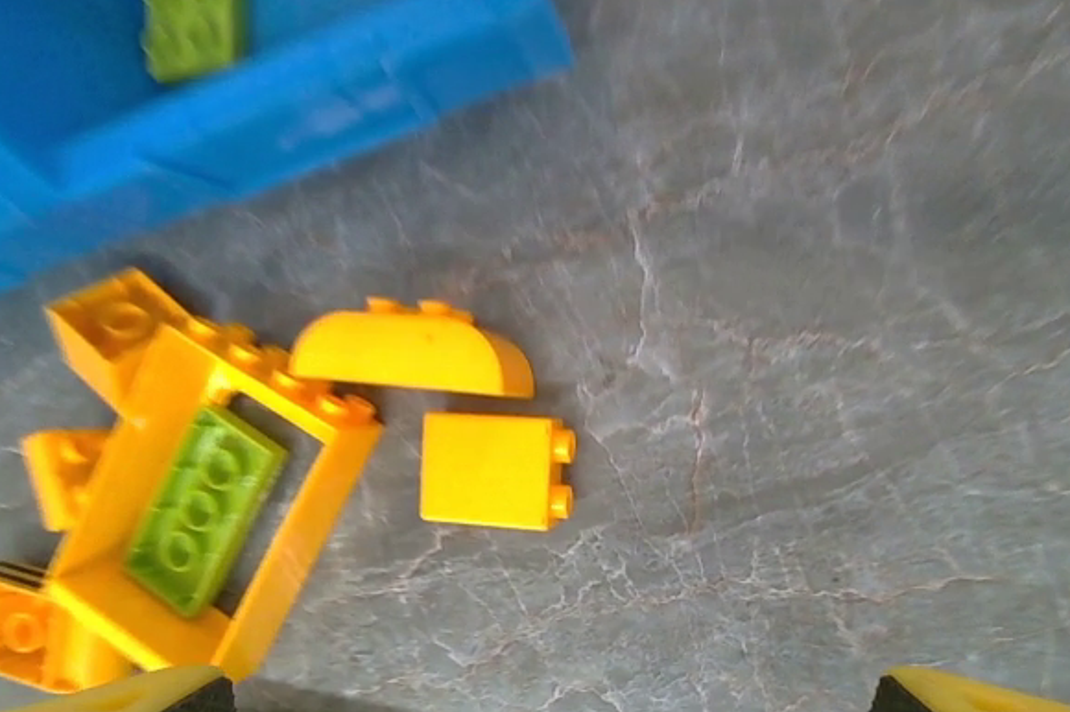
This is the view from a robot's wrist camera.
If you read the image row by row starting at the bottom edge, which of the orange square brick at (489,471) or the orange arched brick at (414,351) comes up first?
The orange square brick
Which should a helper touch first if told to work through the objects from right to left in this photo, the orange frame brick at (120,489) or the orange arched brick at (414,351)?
The orange arched brick
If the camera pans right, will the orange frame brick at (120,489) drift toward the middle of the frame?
No
